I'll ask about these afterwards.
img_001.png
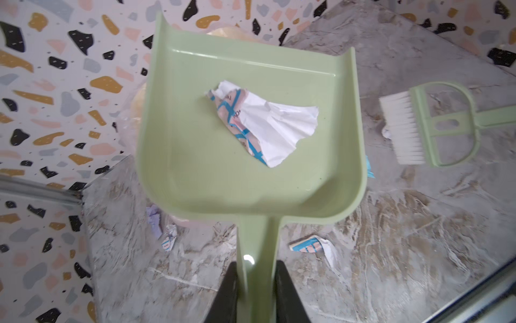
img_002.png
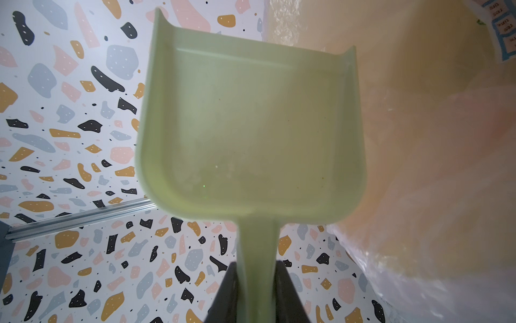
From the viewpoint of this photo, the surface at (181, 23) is 0.330 metres away.
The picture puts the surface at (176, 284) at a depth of 0.518 metres.
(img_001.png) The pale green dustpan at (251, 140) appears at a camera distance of 0.118 metres.
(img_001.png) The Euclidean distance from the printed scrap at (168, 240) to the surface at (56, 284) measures 0.308 metres.
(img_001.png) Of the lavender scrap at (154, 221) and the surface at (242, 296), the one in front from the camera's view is the surface at (242, 296).
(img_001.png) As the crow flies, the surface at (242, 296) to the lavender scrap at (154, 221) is 0.508 metres.
